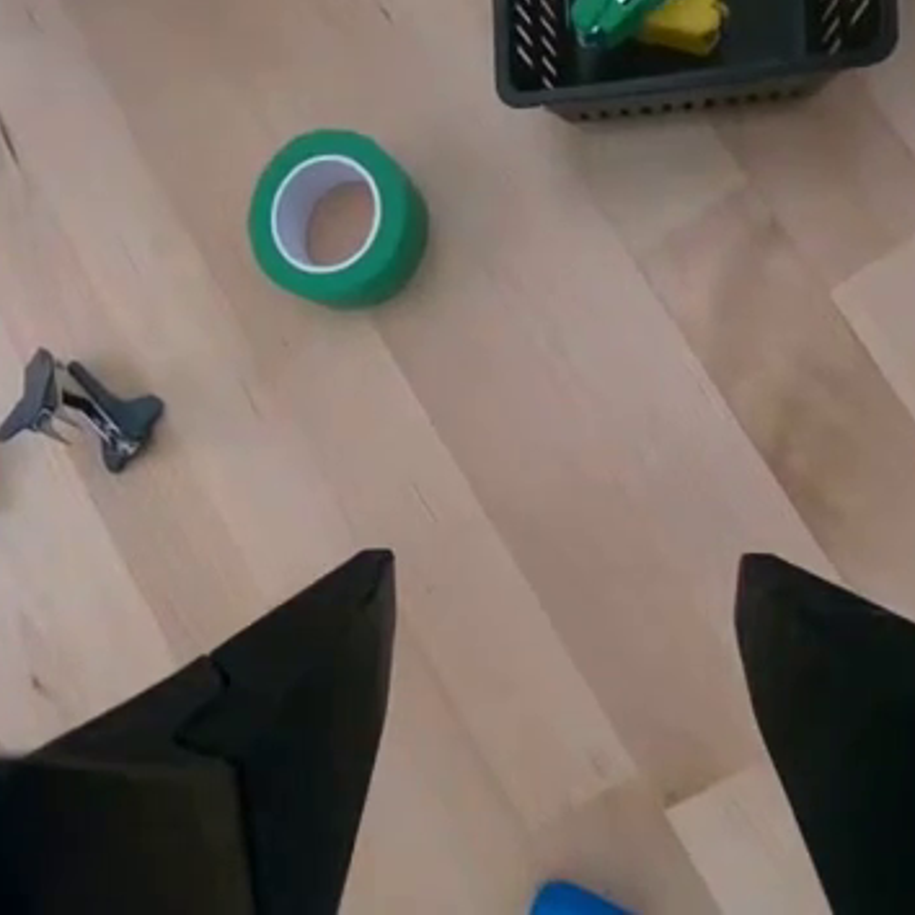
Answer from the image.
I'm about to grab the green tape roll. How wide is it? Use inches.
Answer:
2.5 inches
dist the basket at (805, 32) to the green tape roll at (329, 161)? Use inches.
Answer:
6.6 inches
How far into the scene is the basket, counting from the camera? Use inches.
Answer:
11.0 inches
